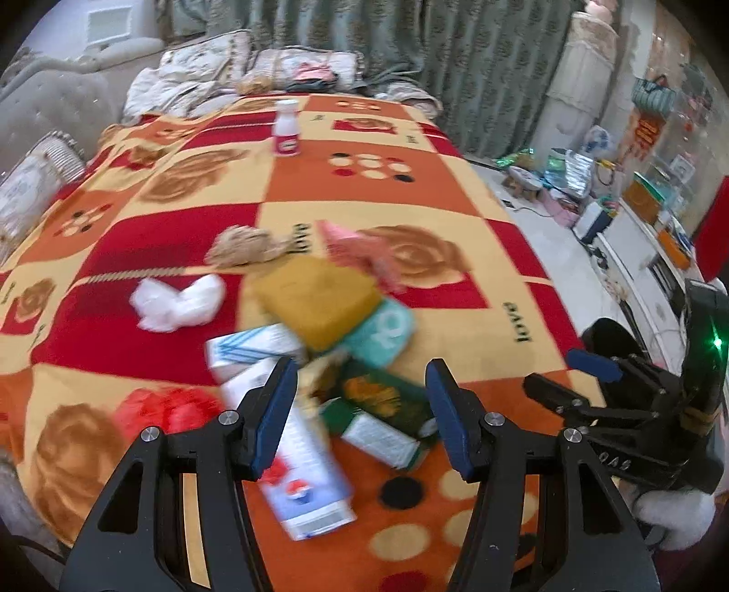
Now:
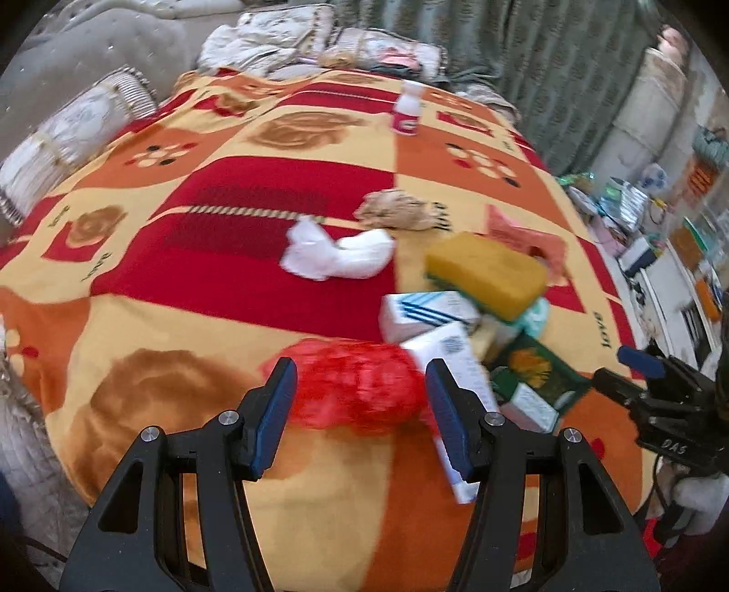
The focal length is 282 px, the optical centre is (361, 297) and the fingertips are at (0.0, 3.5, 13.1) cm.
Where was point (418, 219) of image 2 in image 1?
[264, 250]
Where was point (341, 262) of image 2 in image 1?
[176, 314]
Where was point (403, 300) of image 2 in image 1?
[222, 343]
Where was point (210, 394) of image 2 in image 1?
[99, 436]
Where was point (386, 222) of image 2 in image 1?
[233, 261]
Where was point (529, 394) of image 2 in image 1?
[370, 427]
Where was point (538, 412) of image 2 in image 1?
[385, 445]
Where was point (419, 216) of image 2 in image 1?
[265, 248]
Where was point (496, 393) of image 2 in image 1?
[329, 427]
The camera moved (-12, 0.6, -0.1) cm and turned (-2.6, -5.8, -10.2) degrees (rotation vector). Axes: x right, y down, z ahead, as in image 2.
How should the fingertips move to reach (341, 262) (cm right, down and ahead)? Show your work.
Match in image 1: (176, 314)
Lens distortion: too large to triangulate
Depth by eye: about 22.0 cm
Right of the camera = (x - centre x) * depth / focal length = (341 - 361) * 22.0 / 282 = -1.6 cm
Down from the camera = (y - centre y) * depth / focal length = (262 - 297) * 22.0 / 282 = -2.7 cm
Offset = (right, down, depth) - fingertips = (-1.6, -2.7, 22.0) - (0.0, 3.5, 13.1) = (-1.6, -6.2, 8.9) cm
Between the fingers? no
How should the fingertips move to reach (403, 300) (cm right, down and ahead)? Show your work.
Match in image 1: (222, 343)
Lens distortion: too large to triangulate
Depth by eye: about 20.3 cm
Right of the camera = (x - centre x) * depth / focal length = (403 - 361) * 20.3 / 282 = 3.0 cm
Down from the camera = (y - centre y) * depth / focal length = (300 - 297) * 20.3 / 282 = 0.2 cm
Offset = (right, down, depth) - fingertips = (3.0, 0.2, 20.3) - (0.0, 3.5, 13.1) = (3.0, -3.3, 7.2) cm
Between the fingers? no
